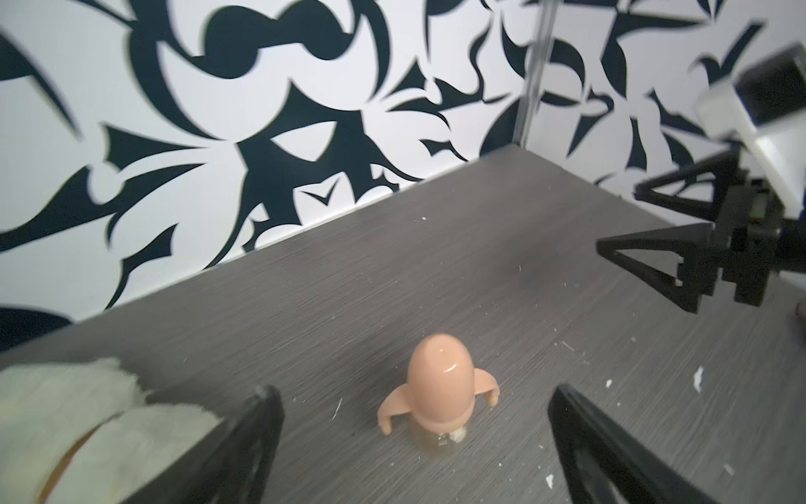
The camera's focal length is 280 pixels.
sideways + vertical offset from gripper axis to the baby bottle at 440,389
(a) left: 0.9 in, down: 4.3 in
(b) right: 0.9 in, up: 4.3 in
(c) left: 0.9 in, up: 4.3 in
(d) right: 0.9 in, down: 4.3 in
(d) right: 0.9 in, down: 4.3 in
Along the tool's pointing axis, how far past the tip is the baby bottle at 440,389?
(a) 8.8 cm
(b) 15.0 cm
(a) 8.8 cm
